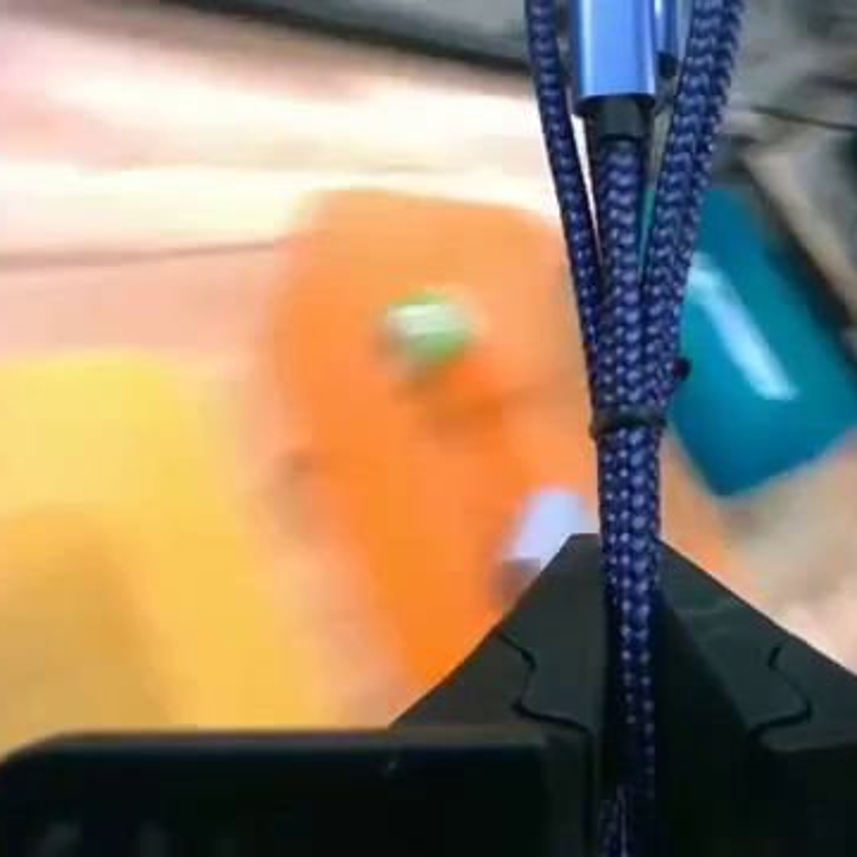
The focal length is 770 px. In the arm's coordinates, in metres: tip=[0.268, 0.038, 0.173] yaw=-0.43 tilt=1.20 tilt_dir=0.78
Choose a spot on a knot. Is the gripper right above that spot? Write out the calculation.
Knot: pixel (617, 422)
Spot straight below the gripper: (150, 819)
Gap right in the image ≈ -0.025 m (as if seen from straight overhead; perspective puts the point's pixel right of the landing spot)
Gap up in the image ≈ -0.001 m
Image right, in the arm's axes = (cos(yaw), sin(yaw)) = (cos(-0.43), sin(-0.43)) = (0.909, -0.417)
Image up, in the arm's axes = (-sin(yaw), cos(yaw)) = (0.417, 0.909)
Move = gap right × image right + gap up × image up = -0.025 × (0.909, -0.417) + (-0.001) × (0.417, 0.909) = (-0.023, 0.010) m
Goal = tip + move = (0.268, 0.038) + (-0.023, 0.010) = (0.245, 0.048) m
Distance to move = √((-0.023)² + 0.010²) = 0.025 m
Lined up (within 0.02 m)? 0.025 ≥ 0.02, so no
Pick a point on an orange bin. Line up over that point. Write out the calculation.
Orange bin: pixel (446, 453)
Spot straight below the gripper: (150, 819)
Gap right in the image ≈ 0.075 m
Gap up in the image ≈ 0.165 m
Image right, in the arm's axes = (cos(yaw), sin(yaw)) = (cos(-0.43), sin(-0.43)) = (0.909, -0.417)
Image up, in the arm's axes = (-sin(yaw), cos(yaw)) = (0.417, 0.909)
Move = gap right × image right + gap up × image up = 0.075 × (0.909, -0.417) + 0.165 × (0.417, 0.909) = (0.137, 0.119) m
Goal = tip + move = (0.268, 0.038) + (0.137, 0.119) = (0.405, 0.157) m
Distance to move = √(0.137² + 0.119²) = 0.181 m
Lined up before moving (within 0.02 m)? 0.181 ≥ 0.02, so no
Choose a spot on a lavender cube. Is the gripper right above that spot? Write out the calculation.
Lavender cube: pixel (546, 517)
Spot straight below the gripper: (150, 819)
Gap right in the image ≈ 0.111 m
Gap up in the image ≈ 0.134 m
Image right, in the arm's axes = (cos(yaw), sin(yaw)) = (cos(-0.43), sin(-0.43)) = (0.909, -0.417)
Image up, in the arm's axes = (-sin(yaw), cos(yaw)) = (0.417, 0.909)
Move = gap right × image right + gap up × image up = 0.111 × (0.909, -0.417) + 0.134 × (0.417, 0.909) = (0.157, 0.076) m
Goal = tip + move = (0.268, 0.038) + (0.157, 0.076) = (0.425, 0.114) m
Distance to move = √(0.157² + 0.076²) = 0.174 m
Lined up (within 0.02 m)? 0.174 ≥ 0.02, so no
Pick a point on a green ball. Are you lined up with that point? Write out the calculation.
Green ball: pixel (422, 327)
Spot straight below the gripper: (150, 819)
Gap right in the image ≈ 0.044 m
Gap up in the image ≈ 0.213 m
Image right, in the arm's axes = (cos(yaw), sin(yaw)) = (cos(-0.43), sin(-0.43)) = (0.909, -0.417)
Image up, in the arm's axes = (-sin(yaw), cos(yaw)) = (0.417, 0.909)
Move = gap right × image right + gap up × image up = 0.044 × (0.909, -0.417) + 0.213 × (0.417, 0.909) = (0.129, 0.175) m
Goal = tip + move = (0.268, 0.038) + (0.129, 0.175) = (0.397, 0.213) m
Distance to move = √(0.129² + 0.175²) = 0.217 m
Lined up (within 0.02 m)? 0.217 ≥ 0.02, so no
